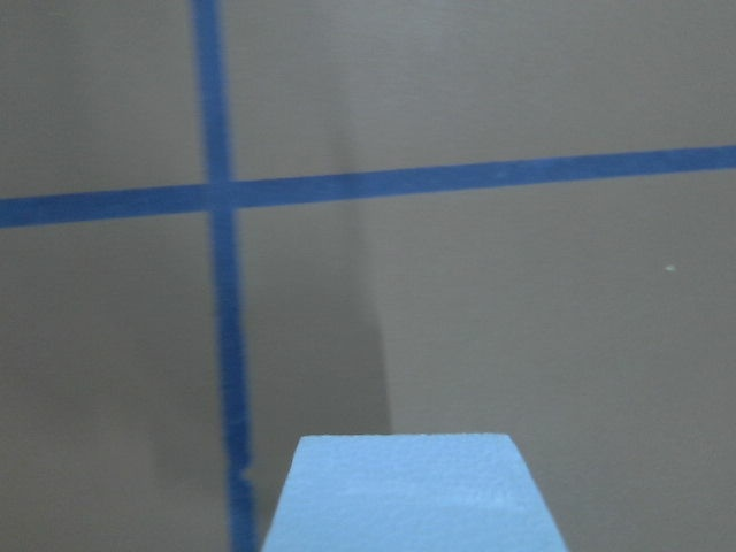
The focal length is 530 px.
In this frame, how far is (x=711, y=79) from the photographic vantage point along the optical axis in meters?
0.226

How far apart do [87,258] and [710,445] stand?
0.263 m

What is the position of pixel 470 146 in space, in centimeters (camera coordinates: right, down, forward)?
(4.0, -5.2, 21.0)

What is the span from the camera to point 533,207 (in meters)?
0.215

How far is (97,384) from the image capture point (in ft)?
0.623

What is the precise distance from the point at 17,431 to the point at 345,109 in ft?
0.539

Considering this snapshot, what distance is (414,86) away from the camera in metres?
0.206

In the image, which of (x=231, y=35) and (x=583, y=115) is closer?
(x=231, y=35)

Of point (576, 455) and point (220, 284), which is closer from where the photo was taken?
point (220, 284)

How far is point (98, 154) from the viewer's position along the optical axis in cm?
18.8

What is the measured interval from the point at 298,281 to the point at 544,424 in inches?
4.55

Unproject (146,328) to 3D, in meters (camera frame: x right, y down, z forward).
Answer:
(-0.080, 0.018, 0.192)

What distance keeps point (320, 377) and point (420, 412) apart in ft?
0.137

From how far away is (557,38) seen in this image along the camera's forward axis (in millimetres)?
214

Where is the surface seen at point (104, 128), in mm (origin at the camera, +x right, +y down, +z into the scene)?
(-93, -53, 188)

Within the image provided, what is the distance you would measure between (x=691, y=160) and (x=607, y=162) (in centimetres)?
3.9

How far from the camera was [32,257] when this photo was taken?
0.185m

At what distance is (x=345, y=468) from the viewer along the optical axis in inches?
5.16

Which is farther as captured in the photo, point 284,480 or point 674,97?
point 674,97

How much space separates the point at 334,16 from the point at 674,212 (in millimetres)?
160

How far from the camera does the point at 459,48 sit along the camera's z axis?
20.8 centimetres
